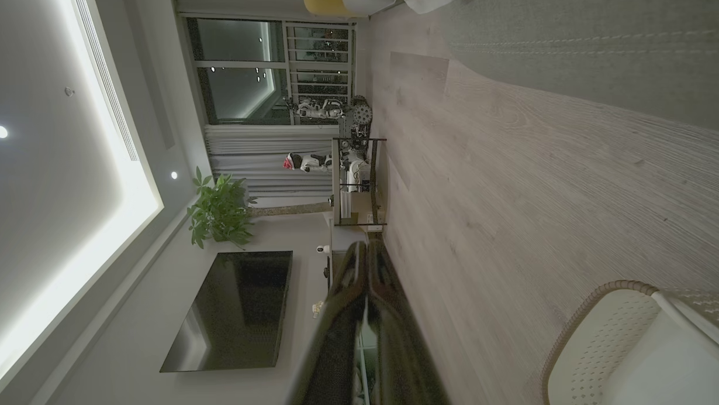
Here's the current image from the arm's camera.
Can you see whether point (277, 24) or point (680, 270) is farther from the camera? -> point (277, 24)
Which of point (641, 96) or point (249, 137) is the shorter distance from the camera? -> point (641, 96)
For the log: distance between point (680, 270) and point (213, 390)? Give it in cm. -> approx. 257.7 centimetres
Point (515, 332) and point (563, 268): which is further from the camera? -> point (515, 332)
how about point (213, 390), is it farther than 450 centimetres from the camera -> no
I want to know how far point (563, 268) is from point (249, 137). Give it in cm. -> approx. 410.4 centimetres
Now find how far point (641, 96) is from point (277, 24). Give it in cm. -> approx. 428.1 centimetres
